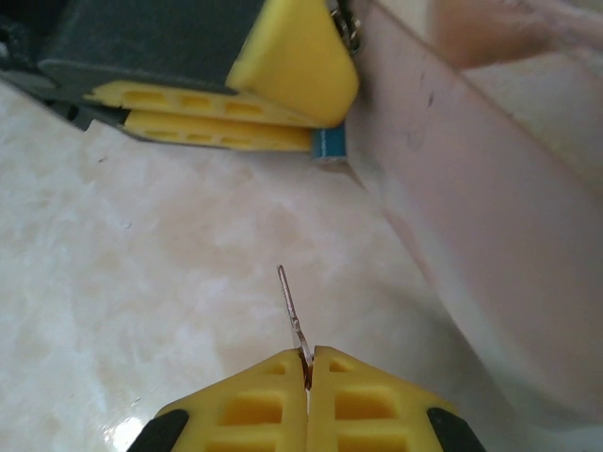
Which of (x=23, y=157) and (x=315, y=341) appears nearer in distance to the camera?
(x=315, y=341)

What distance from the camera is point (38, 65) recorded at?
0.07m

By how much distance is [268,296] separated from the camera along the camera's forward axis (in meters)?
0.17

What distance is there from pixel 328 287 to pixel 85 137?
198mm

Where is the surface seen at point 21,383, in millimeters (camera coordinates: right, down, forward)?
(-134, 73, 175)

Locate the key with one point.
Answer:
(289,305)

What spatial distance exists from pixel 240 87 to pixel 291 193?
118mm

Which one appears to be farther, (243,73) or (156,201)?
(156,201)

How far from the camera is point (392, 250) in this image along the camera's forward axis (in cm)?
17.0

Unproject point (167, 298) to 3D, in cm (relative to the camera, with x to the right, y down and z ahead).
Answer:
(-6.6, 3.4, 18.1)

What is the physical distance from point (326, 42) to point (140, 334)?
0.499 ft

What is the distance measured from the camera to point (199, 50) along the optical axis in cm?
7.5

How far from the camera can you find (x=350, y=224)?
0.18 metres

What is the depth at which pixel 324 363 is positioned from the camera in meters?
0.08

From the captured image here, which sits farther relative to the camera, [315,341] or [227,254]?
[227,254]

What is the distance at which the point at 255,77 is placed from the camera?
7.8 centimetres

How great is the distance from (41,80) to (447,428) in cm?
10.7

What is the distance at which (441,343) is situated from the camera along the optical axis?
0.487 ft
